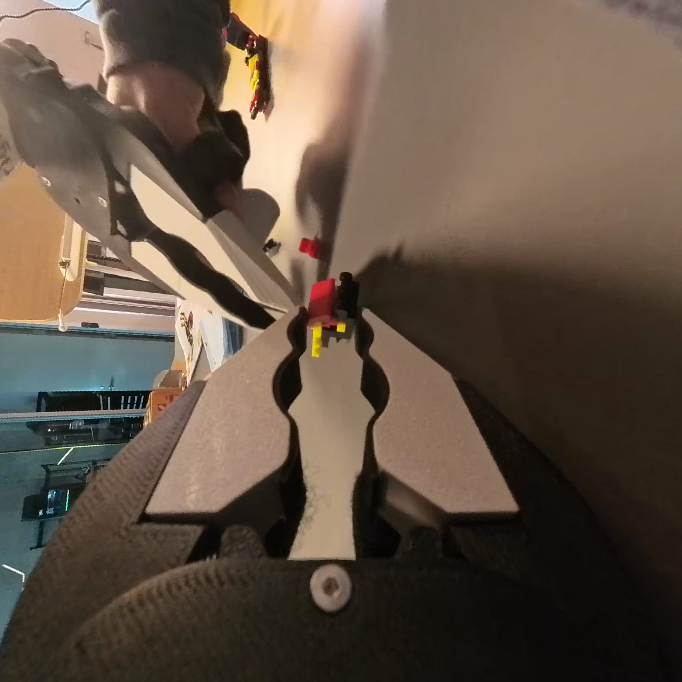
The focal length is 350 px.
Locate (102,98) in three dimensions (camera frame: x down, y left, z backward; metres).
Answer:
(-0.102, 0.101, -0.150)

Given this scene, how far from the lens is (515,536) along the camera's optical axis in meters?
0.060

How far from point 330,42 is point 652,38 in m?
0.182

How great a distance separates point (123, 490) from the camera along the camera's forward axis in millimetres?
66

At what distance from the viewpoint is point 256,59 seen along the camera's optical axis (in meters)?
0.299

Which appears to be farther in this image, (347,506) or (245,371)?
(347,506)

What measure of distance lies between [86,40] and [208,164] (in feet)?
21.105

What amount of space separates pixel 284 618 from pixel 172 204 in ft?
0.550

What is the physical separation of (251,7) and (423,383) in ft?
1.496

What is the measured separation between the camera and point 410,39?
14.3 centimetres

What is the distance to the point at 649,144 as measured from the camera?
75 mm

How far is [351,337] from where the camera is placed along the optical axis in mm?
163

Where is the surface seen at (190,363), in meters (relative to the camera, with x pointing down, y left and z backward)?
(0.034, 0.216, -0.500)

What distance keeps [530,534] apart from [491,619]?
19mm

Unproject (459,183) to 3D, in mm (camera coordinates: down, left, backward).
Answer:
(-51, -39, -117)

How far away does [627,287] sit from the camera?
76 mm

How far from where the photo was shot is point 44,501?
15.674 ft

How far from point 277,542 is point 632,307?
0.636ft

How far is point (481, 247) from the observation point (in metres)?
0.107
